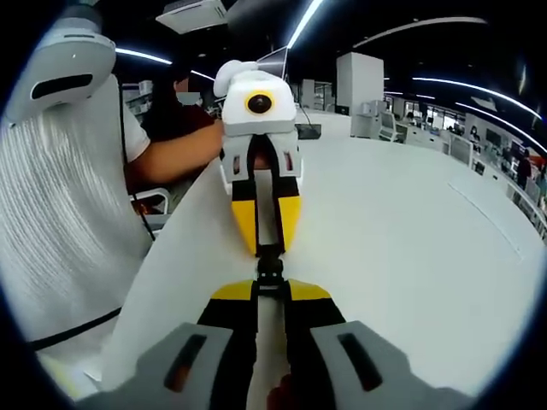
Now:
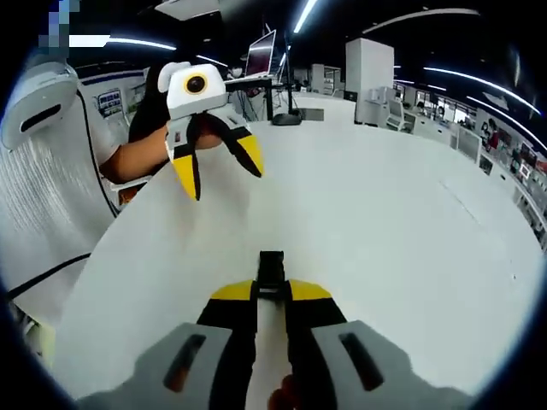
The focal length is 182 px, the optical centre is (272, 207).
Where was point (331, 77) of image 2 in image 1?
[321, 92]
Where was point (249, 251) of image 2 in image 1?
[352, 243]
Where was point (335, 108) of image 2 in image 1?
[331, 123]
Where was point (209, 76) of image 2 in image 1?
moved
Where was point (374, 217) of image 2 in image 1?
[417, 212]
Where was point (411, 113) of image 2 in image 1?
[402, 124]
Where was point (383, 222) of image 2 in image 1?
[423, 215]
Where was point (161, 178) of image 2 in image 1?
[209, 183]
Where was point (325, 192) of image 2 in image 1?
[376, 195]
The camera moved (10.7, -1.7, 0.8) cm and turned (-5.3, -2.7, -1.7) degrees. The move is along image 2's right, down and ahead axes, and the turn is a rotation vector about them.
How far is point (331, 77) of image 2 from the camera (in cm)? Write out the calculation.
Same point in image 1: (321, 92)
Lens distortion: too large to triangulate
Depth by eye ≈ 430.0 cm
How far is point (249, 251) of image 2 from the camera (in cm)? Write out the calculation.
Same point in image 1: (352, 243)
Lens distortion: too large to triangulate
Depth by eye ≈ 15.8 cm
